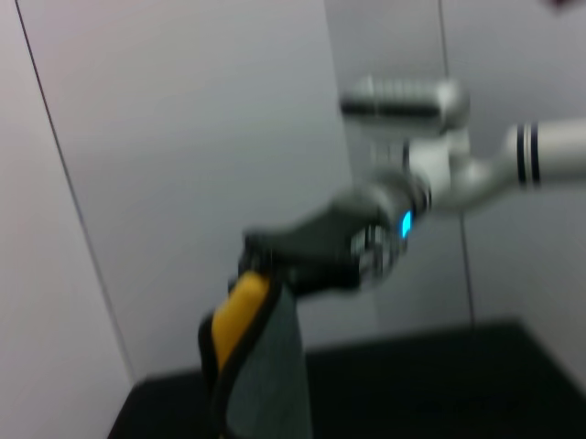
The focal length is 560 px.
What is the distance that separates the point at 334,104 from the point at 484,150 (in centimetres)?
75.7

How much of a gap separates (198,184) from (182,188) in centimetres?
2.4

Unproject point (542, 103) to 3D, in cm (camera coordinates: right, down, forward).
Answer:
(63.4, -29.4, 139.8)

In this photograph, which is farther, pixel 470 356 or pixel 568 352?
pixel 568 352

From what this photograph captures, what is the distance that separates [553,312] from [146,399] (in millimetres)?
951

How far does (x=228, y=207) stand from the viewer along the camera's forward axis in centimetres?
82.3

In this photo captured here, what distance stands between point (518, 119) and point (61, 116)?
3.581 ft

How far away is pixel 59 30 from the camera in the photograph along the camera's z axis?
75.7 centimetres

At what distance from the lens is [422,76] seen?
4.471ft

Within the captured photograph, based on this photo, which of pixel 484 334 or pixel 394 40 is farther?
pixel 394 40

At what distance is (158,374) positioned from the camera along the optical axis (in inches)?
34.48

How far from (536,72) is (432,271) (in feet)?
1.831

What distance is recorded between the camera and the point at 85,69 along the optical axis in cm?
77.0

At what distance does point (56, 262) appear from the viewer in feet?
2.417

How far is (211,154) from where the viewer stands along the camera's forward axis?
0.804 metres

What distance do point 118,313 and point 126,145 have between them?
253mm

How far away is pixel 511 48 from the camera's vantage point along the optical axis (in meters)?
1.359

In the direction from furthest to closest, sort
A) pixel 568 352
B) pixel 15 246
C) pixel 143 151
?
pixel 568 352
pixel 143 151
pixel 15 246

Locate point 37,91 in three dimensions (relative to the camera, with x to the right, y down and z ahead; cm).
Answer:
(-34.0, -18.0, 77.0)

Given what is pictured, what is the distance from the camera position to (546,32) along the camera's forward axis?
135.5 centimetres

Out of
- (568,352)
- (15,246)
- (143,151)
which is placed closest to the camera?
(15,246)

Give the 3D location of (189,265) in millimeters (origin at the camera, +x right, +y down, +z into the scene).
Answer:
(-146, 66, 840)

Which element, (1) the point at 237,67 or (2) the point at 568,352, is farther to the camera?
(2) the point at 568,352
